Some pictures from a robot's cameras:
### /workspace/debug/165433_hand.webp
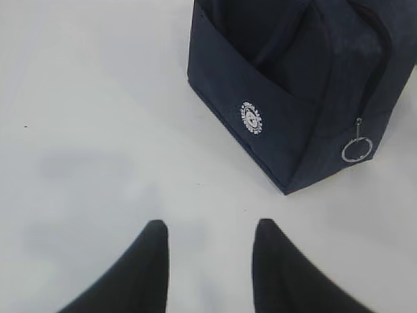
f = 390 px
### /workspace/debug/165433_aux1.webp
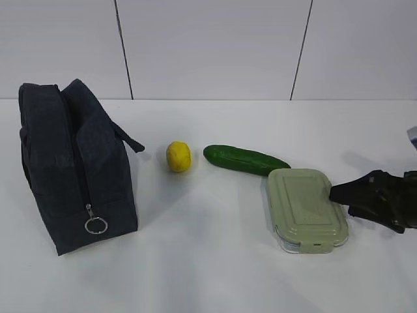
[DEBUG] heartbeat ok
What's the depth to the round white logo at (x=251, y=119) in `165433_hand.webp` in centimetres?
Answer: ~38.8 centimetres
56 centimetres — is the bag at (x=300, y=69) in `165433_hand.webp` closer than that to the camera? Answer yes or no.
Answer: yes
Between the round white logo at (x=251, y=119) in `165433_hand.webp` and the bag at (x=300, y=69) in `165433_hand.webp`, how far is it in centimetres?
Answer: ~8.9 centimetres
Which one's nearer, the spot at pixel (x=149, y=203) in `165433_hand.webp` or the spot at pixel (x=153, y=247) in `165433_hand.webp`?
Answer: the spot at pixel (x=153, y=247) in `165433_hand.webp`
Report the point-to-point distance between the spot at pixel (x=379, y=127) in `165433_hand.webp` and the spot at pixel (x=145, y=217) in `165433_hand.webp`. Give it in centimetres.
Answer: ~23.6 centimetres
